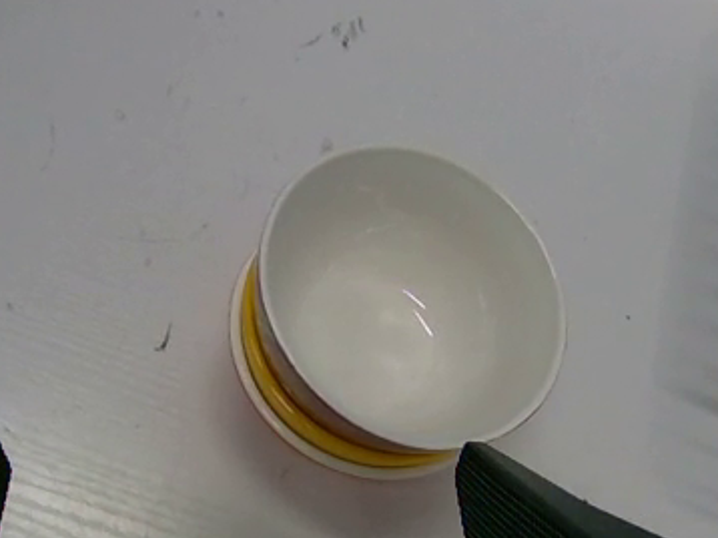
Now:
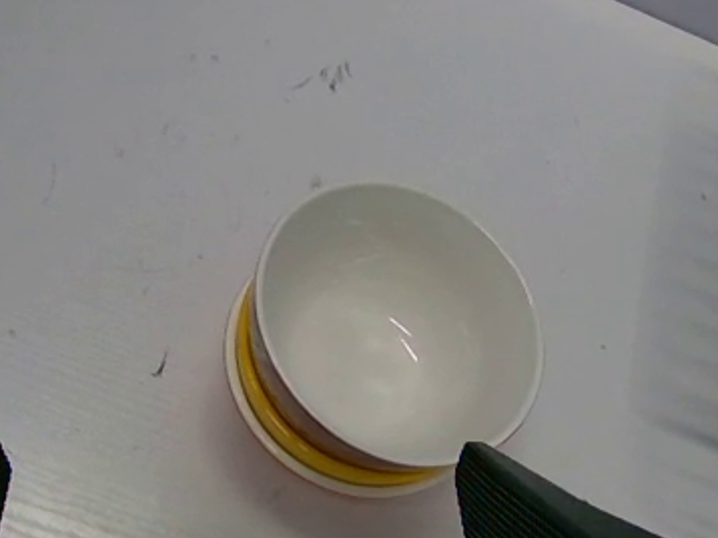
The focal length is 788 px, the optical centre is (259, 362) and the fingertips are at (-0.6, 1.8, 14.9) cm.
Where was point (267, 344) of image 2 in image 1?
[272, 320]
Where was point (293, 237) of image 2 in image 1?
[299, 208]
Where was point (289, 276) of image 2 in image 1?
[296, 248]
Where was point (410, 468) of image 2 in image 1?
[420, 451]
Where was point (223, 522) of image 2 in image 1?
[229, 503]
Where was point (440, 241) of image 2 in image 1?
[456, 209]
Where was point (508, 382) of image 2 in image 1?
[528, 358]
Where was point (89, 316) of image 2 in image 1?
[90, 288]
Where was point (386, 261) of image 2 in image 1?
[398, 231]
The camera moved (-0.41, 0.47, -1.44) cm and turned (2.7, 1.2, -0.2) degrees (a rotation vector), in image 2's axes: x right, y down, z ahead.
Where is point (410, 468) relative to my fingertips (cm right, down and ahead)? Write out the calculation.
In image 1: (420, 451)
Lens distortion: small
With the camera's turn undone = (420, 451) rotated by (-2.7, -1.2, 0.2) degrees = (403, 489)
Parallax in y = 489 − 468 = 21 px
Pixels from centre = 489 − 362 = 127 px
Depth = (focal length × move down − pixels from centre × move ahead) ÷ parallax = (788 × 0.47 − 127 × (-1.44)) ÷ 21 = (370.36 − (-182.88)) ÷ 21 = 553.24 ÷ 21 = 26.3 cm
Right of the camera = (x − centre x) × depth ÷ focal length = (410 − 259) × 26.3 ÷ 788 = 5.0 cm
Down from the camera = (y − centre y) × depth ÷ focal length = (468 − 362) × 26.3 ÷ 788 = 3.5 cm
From the fingertips = (right, down, depth) − fingertips = (5.0, 3.5, 26.3) − (-0.6, 1.8, 14.9) = (5.6, 1.7, 11.4) cm
Between the fingers? no
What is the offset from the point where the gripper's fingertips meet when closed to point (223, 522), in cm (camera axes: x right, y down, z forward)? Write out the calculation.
In image 1: (229, 503)
Lens distortion: small, but the point shifts too little to triangulate reliably
Depth by eye ≈ 34.5 cm
Right of the camera = (x − centre x) × depth ÷ focal length = (223 − 259) × 34.5 ÷ 788 = -1.6 cm
Down from the camera = (y − centre y) × depth ÷ focal length = (522 − 362) × 34.5 ÷ 788 = 7.0 cm
From the fingertips = (right, down, depth) − fingertips = (-1.6, 7.0, 34.5) − (-0.6, 1.8, 14.9) = (-1.0, 5.2, 19.6) cm
Between the fingers? no
